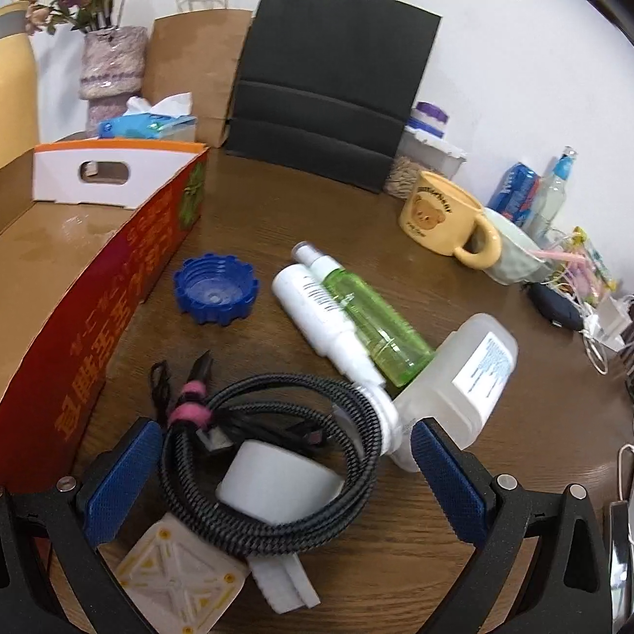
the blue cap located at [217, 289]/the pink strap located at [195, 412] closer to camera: pink strap
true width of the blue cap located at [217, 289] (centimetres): 5.2
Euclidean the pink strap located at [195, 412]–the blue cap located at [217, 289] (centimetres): 9.8
